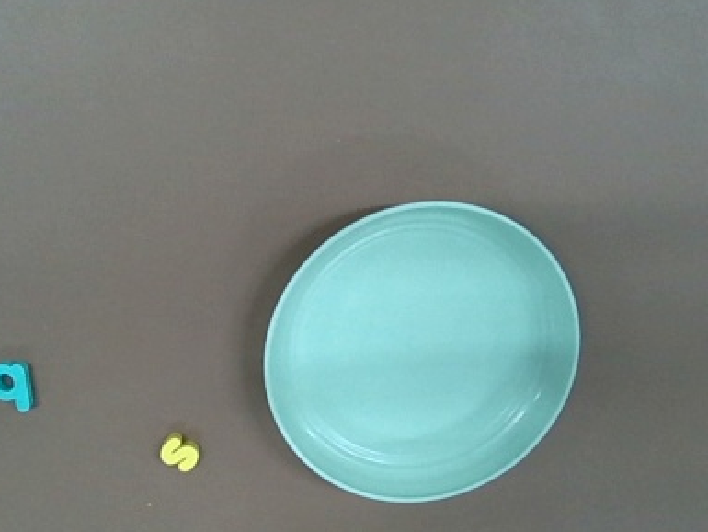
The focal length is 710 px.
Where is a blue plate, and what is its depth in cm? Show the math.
Position in the image: (420, 356)
Endpoints: (265, 352), (578, 352)
Apparent size = 578 - 265 = 313 px
Actual size ≈ 19.7 cm
Depth = focal length * actual size / apparent size = 710 * 19.7 / 313 = 44.7 cm
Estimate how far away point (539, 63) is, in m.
0.412
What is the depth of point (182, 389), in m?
0.458
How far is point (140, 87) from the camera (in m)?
0.397
